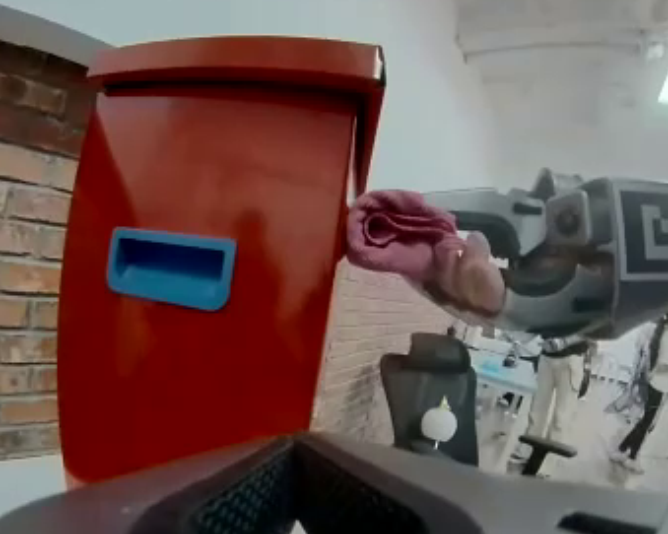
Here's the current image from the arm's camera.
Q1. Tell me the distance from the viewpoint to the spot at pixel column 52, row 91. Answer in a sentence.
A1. From the lens, the spot at pixel column 52, row 91 is about 317 mm away.

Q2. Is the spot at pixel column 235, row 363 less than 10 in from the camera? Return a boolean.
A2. True

